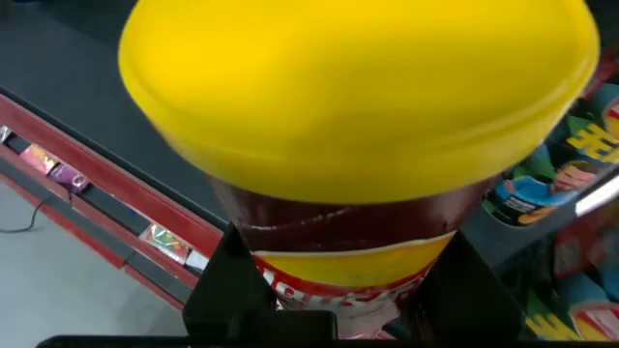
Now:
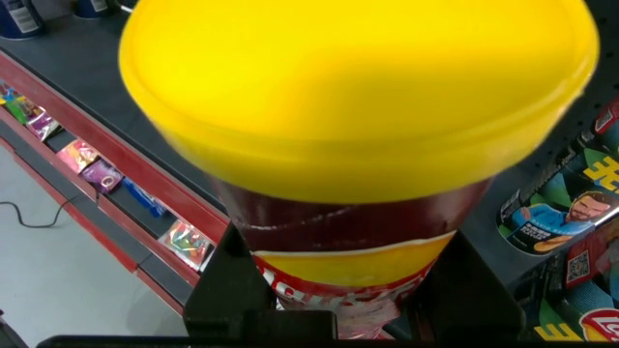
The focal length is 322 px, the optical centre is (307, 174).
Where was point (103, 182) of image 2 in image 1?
[75, 181]
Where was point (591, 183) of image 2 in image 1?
[575, 152]
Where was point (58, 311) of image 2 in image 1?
[47, 315]
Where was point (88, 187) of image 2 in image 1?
[59, 187]
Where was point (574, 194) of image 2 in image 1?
[559, 165]
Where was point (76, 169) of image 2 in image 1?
[44, 170]
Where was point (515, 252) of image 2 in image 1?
[500, 227]
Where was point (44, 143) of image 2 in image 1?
[5, 144]
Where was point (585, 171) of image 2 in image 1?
[569, 140]
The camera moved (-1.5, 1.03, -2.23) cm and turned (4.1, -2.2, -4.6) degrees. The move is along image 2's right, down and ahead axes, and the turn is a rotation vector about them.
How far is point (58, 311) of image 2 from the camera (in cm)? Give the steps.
In image 1: (47, 315)
Lens distortion: small
Corrected for the turn = (47, 315) rotated by (-4.1, 2.2, 4.6) degrees = (48, 317)
Disparity in x = 48 - 58 = -10 px
Pixels from centre = 48 - 307 = -259 px
Depth = (focal length * move right - pixels from centre * move ahead) / disparity = (322 * (-1.5) - (-259) * (-2.23)) / (-10) = (-483 - 577.57) / (-10) = -1060.57 / (-10) = 106.1 cm
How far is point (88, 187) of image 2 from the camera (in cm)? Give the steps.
In image 1: (59, 187)
Lens distortion: small
Corrected for the turn = (59, 187) rotated by (-4.1, 2.2, 4.6) degrees = (76, 190)
Disparity in x = 76 - 88 = -12 px
Pixels from centre = 76 - 307 = -231 px
Depth = (focal length * move right - pixels from centre * move ahead) / disparity = (322 * (-1.5) - (-231) * (-2.23)) / (-12) = (-483 - 515.13) / (-12) = -998.13 / (-12) = 83.2 cm
